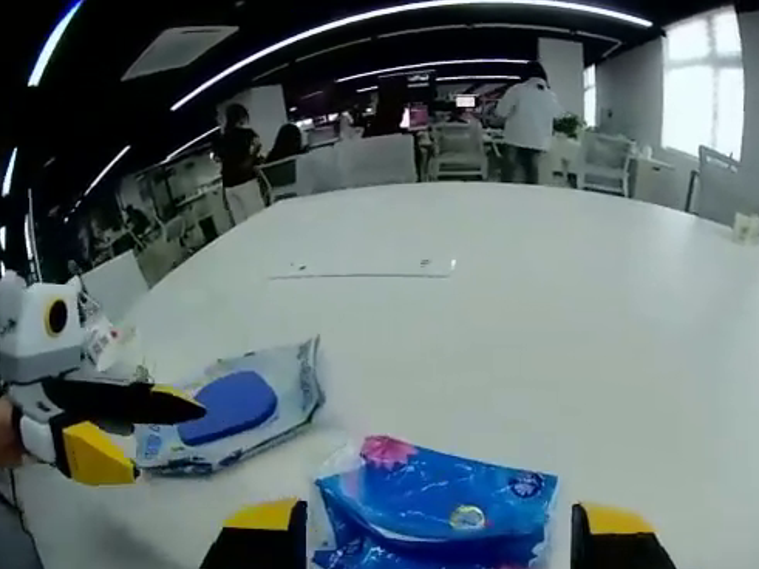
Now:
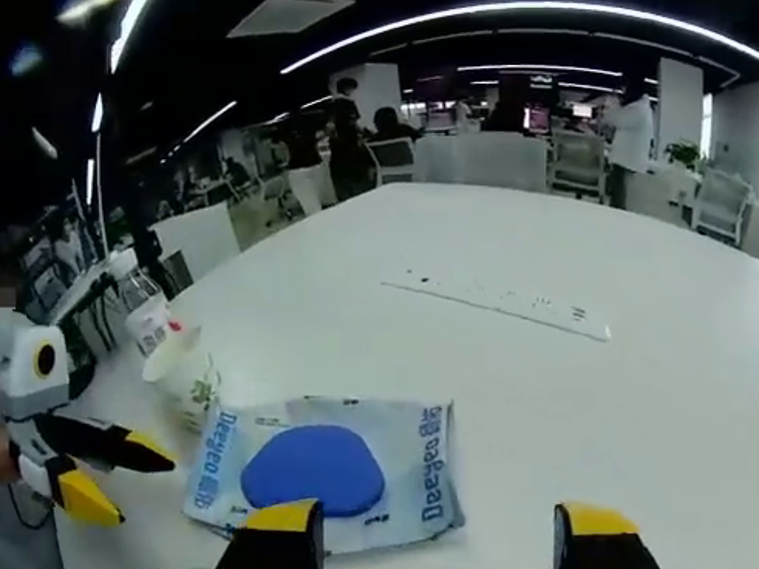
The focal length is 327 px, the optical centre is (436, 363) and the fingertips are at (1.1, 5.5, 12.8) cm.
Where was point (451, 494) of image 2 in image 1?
[317, 385]
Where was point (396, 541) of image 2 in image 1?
[283, 430]
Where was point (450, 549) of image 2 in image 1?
[331, 432]
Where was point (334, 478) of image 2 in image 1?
[240, 404]
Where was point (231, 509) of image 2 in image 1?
[172, 450]
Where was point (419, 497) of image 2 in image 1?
[299, 397]
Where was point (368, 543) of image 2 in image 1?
[264, 437]
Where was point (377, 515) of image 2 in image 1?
[271, 419]
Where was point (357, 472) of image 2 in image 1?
[256, 396]
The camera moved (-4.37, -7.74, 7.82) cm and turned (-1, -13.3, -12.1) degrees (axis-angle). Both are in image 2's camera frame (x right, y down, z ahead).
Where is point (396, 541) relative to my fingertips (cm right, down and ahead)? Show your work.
Match in image 1: (283, 430)
Lens distortion: too large to triangulate
Estimated depth ≈ 17.1 cm
Right of the camera ≈ -2.3 cm
Down from the camera ≈ 10.5 cm
Offset = (right, down, depth) − fingertips = (-2.3, 10.5, 17.1) − (1.1, 5.5, 12.8) = (-3.4, 5.0, 4.3) cm
Between the fingers? no
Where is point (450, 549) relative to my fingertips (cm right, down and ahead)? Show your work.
Match in image 1: (331, 432)
Lens distortion: too large to triangulate
Estimated depth ≈ 17.5 cm
Right of the camera ≈ 0.9 cm
Down from the camera ≈ 11.3 cm
Offset = (right, down, depth) − fingertips = (0.9, 11.3, 17.5) − (1.1, 5.5, 12.8) = (-0.2, 5.8, 4.7) cm
Between the fingers? no
